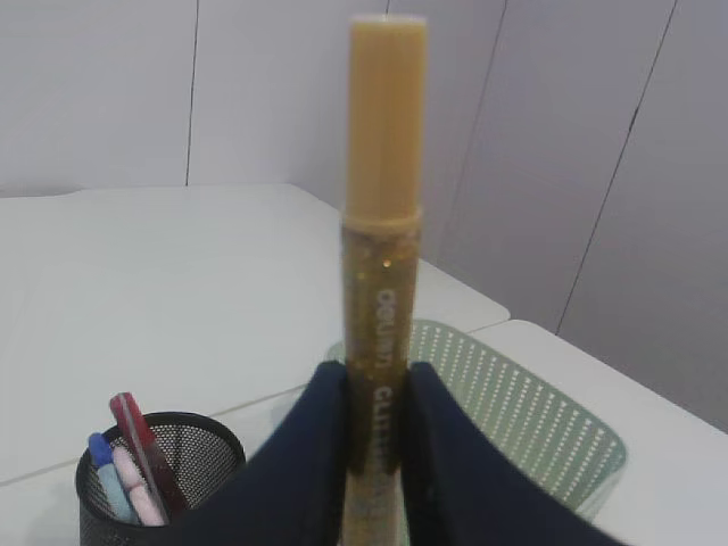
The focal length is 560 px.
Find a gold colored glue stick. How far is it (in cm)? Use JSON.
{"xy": [383, 217], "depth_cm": 9.0}
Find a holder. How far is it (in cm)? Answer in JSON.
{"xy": [195, 456], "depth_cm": 33.6}
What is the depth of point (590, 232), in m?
1.236
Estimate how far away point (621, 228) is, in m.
1.182
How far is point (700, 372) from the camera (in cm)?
108.9
